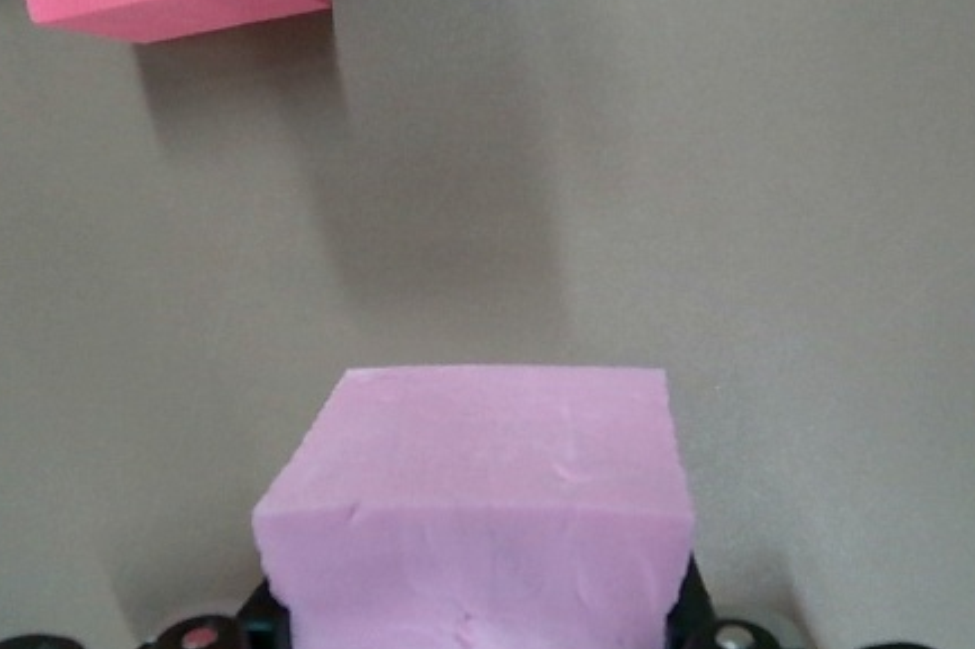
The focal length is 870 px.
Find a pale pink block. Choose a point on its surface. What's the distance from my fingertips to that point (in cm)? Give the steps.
Where the fingertips would meet: pixel (494, 590), depth: about 16.4 cm
Pale pink block: pixel (475, 531), depth: about 11.8 cm
Ahead = object depth - fingertip depth = 11.8 - 16.4 = -4.6 cm
Right of the fingertips: about 0.0 cm
Down from the fingertips: about -2.5 cm
Total distance = sqrt(ahead^2 + right^2 + down^2) = sqrt((-4.6)^2 + 0.0^2 + (-2.5)^2) = 5.2 cm
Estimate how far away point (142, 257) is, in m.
0.284
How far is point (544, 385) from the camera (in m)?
0.159
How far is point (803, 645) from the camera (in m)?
0.295
